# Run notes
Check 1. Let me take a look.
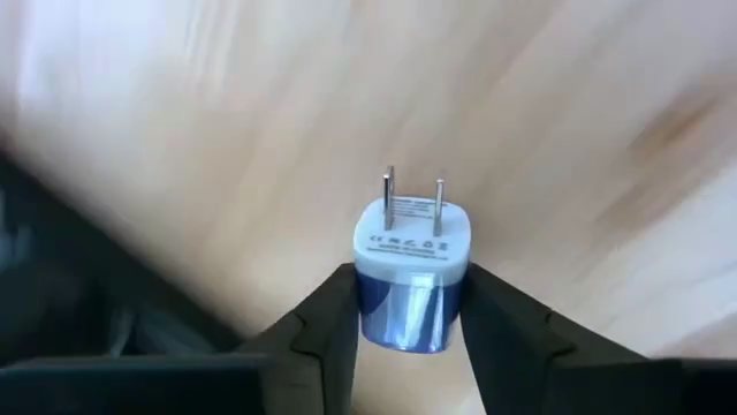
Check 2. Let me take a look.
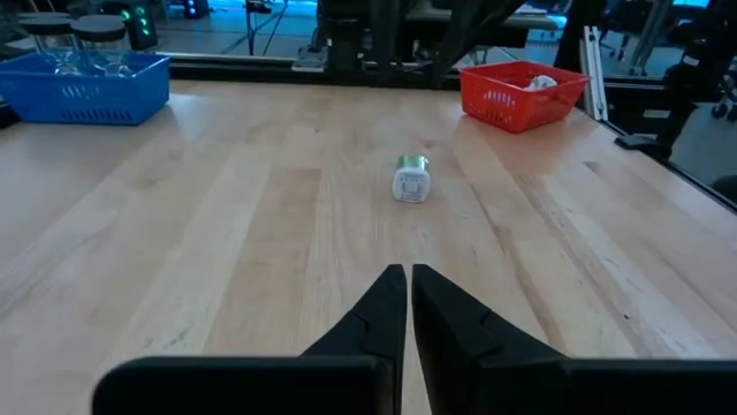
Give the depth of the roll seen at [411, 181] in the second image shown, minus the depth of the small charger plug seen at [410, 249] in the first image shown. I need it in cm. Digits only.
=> 22.1
